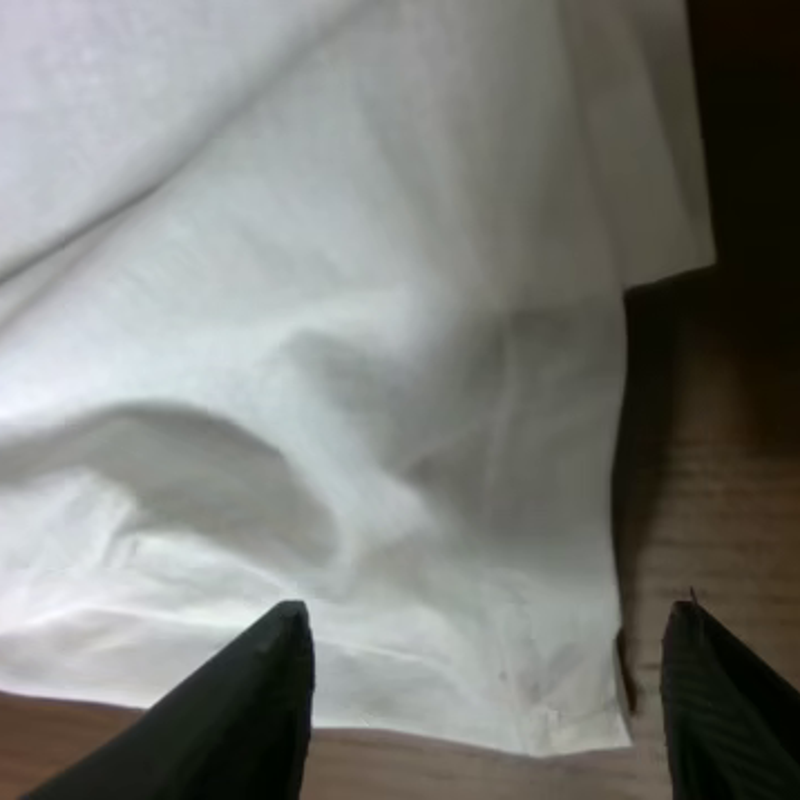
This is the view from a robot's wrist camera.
1. Where's the white cloth @ (217,242) relative to you, gripper frame, all three ways?
[A] right by 5 centimetres, down by 4 centimetres, forward by 5 centimetres
[B] left by 5 centimetres, up by 4 centimetres, forward by 5 centimetres
[C] right by 5 centimetres, up by 4 centimetres, forward by 5 centimetres
[D] left by 5 centimetres, down by 4 centimetres, forward by 5 centimetres
B
